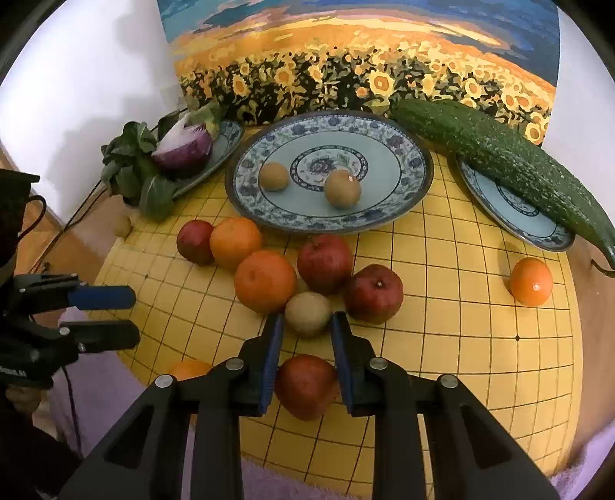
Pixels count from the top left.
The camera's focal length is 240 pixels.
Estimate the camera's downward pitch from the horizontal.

about 55°

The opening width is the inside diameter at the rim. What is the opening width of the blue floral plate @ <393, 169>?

about 16 centimeters

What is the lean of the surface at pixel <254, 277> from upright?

about 82°

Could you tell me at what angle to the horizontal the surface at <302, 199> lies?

about 2°

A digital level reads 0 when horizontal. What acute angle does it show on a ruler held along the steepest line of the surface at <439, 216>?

about 0°

